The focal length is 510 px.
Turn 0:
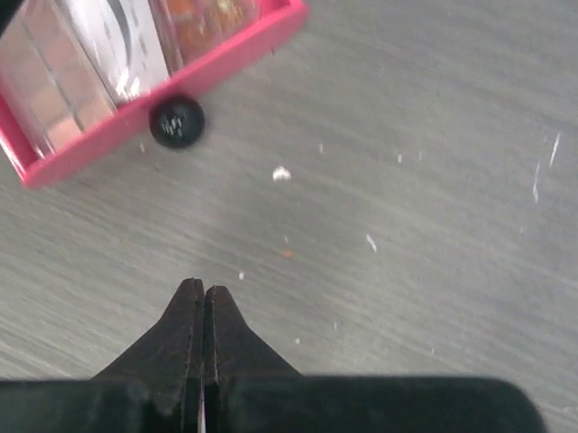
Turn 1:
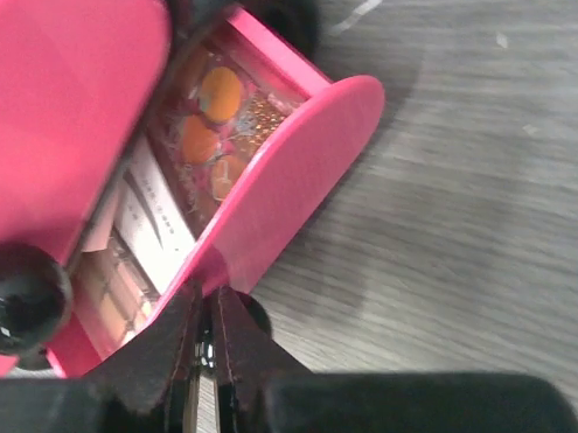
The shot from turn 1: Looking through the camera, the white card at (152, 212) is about 18.6 centimetres away.
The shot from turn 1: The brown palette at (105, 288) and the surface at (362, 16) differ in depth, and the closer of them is the surface at (362, 16).
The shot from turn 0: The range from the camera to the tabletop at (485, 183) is 30.6 centimetres.
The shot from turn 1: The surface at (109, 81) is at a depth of 10.8 centimetres.
